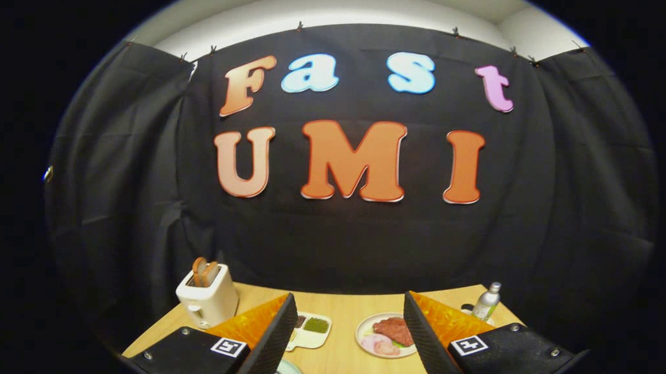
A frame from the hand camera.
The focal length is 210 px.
**Using depth, how far is the spot at pixel (222, 245) from the spot at pixel (358, 151)? Reply in plain English.**
0.80 m or so.

**The spot at pixel (519, 283) is how far from the spot at pixel (397, 234)? Reply in plain English.**
My estimate is 0.77 m.

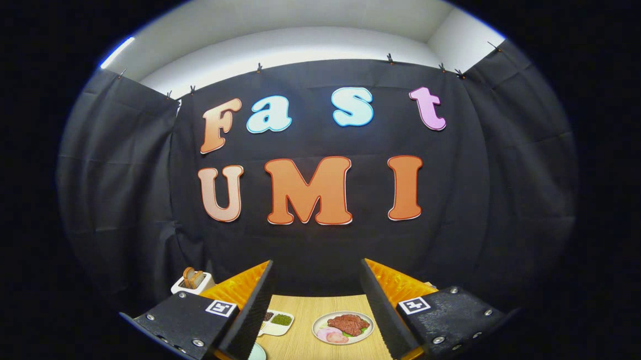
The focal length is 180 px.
**Using depth, how far is the spot at pixel (334, 268) from the white divided dish at (276, 321)? Reply in plain English.**
0.38 m or so.

**The spot at pixel (462, 157) is how far from the spot at pixel (341, 306)? Reply in plain English.**
My estimate is 0.96 m.

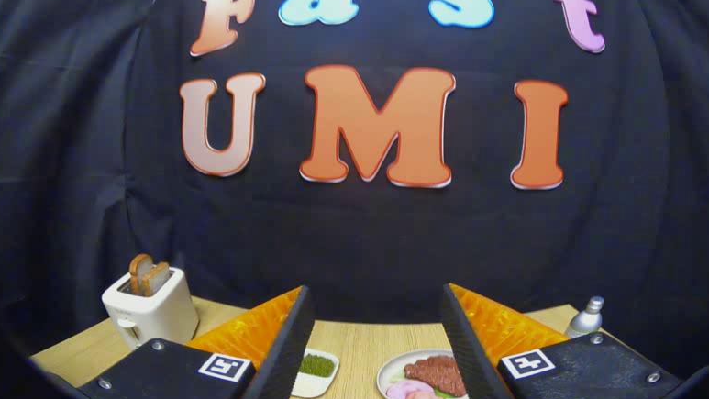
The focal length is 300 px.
**Using depth, how far is the spot at pixel (428, 251) from the white toaster at (150, 304)? Reply in plain English.**
0.62 m or so.

**The spot at pixel (245, 68) is how far from the silvery cap at (596, 304)? Reply in plain English.**
My estimate is 0.99 m.

